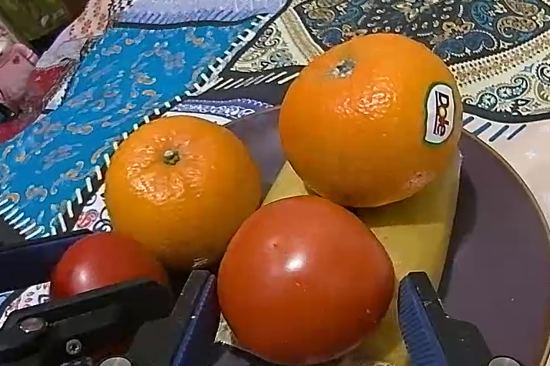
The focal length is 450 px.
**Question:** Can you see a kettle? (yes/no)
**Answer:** No.

**Question:** Find the depth of the dark brown plate at 505,246. Answer in inches. Answer in a sentence.
**Answer:** From the viewpoint of this photo, the dark brown plate at 505,246 is 6.3 inches away.

**Question:** i wonder if the orange-red tomato at 305,278 is wider than 3.6 inches
(yes/no)
**Answer:** No.

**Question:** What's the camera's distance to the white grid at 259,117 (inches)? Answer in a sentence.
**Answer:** This photo doesn't show any white grid.

